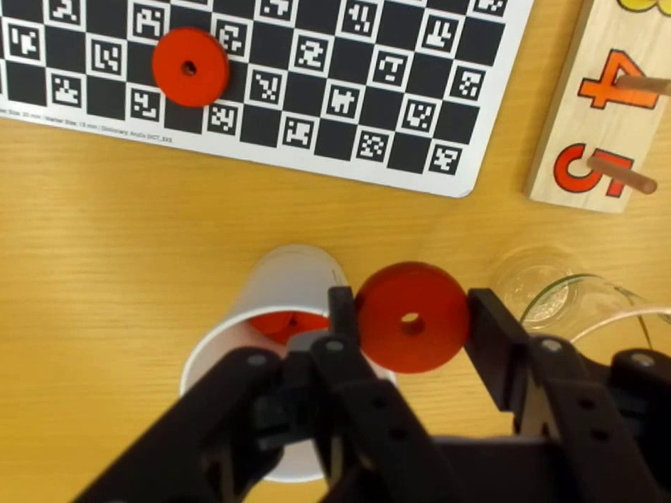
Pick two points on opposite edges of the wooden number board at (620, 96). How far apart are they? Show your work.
Actual size ≈ 5.7 cm
Opposite edges: (561, 77), (664, 110)
Size in pixels = √((664 - 561)² + (110 - 77)²) = 108 px
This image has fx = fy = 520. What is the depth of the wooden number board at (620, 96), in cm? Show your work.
Distance from the camera = focal length · actual size / size in pixels = 520 · 5.7 / 108 = 27.4 cm
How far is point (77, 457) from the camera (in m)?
0.363
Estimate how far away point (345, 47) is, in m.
0.256
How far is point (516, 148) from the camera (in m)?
0.285
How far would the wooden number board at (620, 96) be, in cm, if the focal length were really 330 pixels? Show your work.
Distance from the camera = focal length · actual size / size in pixels = 330 · 5.7 / 108 = 17.4 cm
